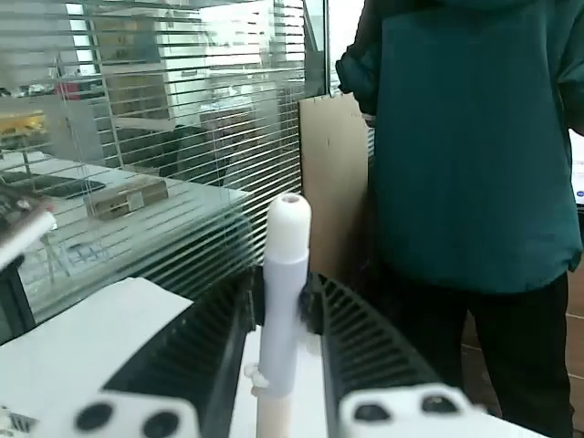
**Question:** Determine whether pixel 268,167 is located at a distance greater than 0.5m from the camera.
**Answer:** Yes

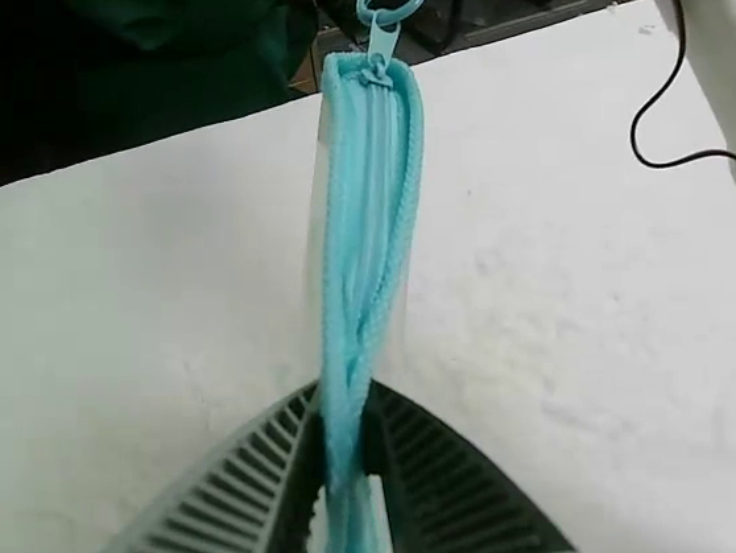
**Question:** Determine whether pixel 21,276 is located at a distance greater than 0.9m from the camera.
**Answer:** No

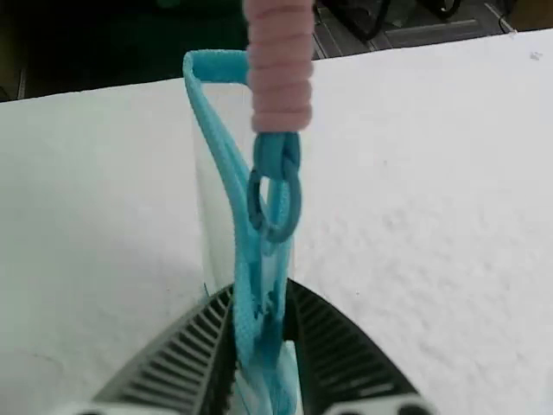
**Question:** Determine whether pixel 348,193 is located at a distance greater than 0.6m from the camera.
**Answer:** No

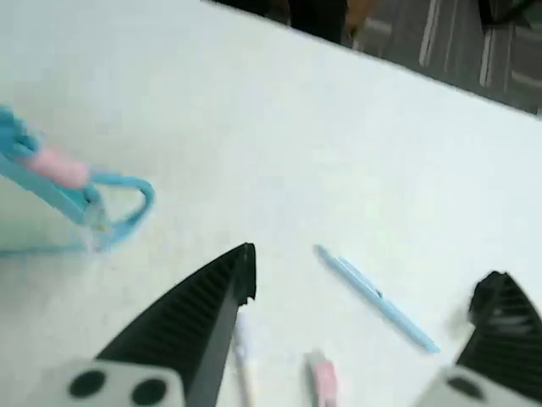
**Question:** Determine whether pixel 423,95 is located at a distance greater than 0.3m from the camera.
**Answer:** Yes

